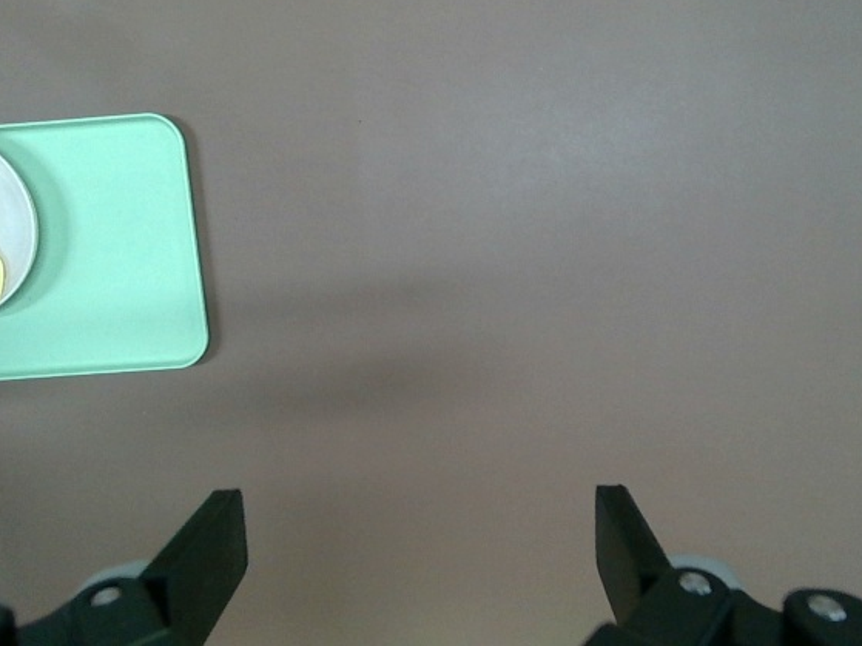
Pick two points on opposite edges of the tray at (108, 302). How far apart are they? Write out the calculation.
Real span: about 26.8 cm
Opposite edges: (69, 120), (86, 374)
Apparent span = sqrt((86 - 69)^2 + (374 - 120)^2) = 255 px
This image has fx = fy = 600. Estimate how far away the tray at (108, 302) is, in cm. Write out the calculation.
Depth = focal length * real span / apparent span = 600 * 26.8 / 255 = 63.1 cm
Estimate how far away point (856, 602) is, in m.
0.095
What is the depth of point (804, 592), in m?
0.099
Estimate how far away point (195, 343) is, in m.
0.633
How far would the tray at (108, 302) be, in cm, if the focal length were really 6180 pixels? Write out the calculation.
Depth = focal length * real span / apparent span = 6180 * 26.8 / 255 = 649.5 cm
